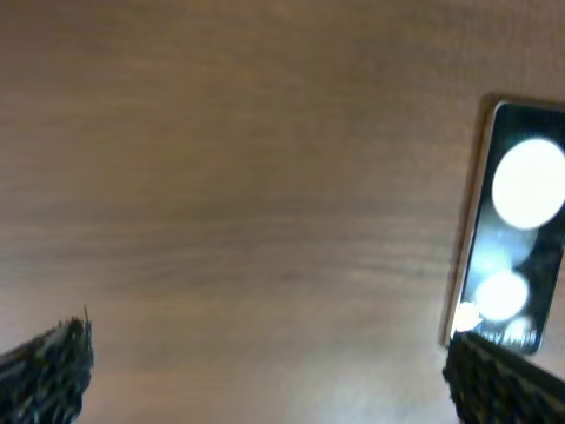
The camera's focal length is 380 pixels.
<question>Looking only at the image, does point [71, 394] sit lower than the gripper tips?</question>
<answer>Yes.</answer>
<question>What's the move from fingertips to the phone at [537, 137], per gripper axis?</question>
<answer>Right 0.158 meters, up 0.012 meters, forward 0.156 meters.</answer>
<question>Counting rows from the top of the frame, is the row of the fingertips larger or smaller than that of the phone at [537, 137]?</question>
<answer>Larger.</answer>
